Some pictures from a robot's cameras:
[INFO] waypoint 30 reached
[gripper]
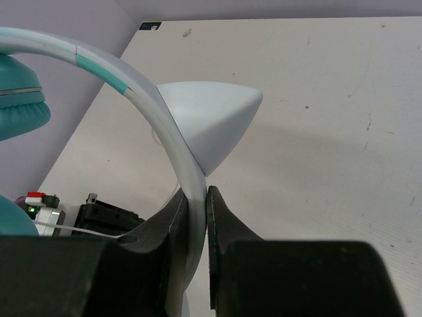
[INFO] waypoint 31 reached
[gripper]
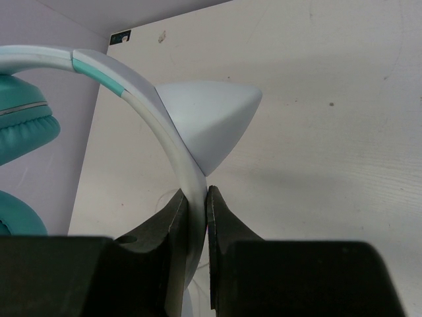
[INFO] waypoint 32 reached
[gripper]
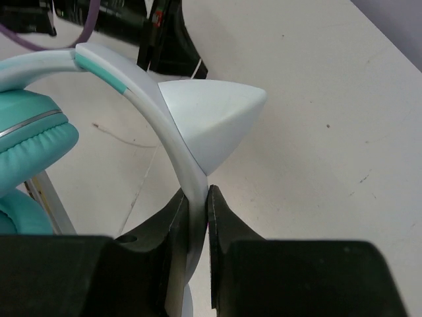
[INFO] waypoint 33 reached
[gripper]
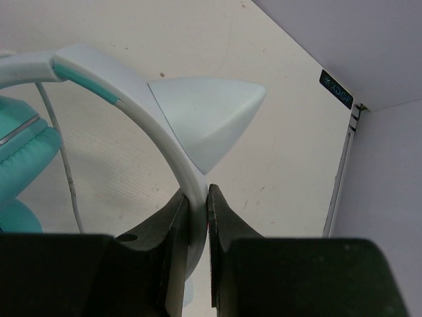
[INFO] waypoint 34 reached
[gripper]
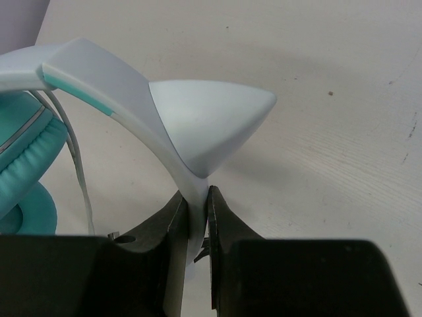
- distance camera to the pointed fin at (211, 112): 10cm
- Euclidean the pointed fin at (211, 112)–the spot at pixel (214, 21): 42cm
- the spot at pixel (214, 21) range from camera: 45cm
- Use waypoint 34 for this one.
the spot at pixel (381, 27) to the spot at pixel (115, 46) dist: 48cm
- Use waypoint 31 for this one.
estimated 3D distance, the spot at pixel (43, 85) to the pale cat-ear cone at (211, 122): 81cm
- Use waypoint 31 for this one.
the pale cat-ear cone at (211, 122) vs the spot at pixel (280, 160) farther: the spot at pixel (280, 160)
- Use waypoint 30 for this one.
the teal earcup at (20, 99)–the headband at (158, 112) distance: 6cm
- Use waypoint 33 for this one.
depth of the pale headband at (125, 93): 10cm
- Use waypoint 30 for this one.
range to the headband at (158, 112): 11cm
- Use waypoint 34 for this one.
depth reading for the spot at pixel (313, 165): 37cm
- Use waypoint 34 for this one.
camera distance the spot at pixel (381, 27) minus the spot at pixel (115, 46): -20cm
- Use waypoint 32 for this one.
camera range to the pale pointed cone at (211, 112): 11cm
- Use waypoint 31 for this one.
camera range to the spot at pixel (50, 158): 77cm
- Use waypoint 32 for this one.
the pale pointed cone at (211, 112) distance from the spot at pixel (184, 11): 53cm
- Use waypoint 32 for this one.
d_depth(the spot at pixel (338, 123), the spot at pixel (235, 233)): 39cm
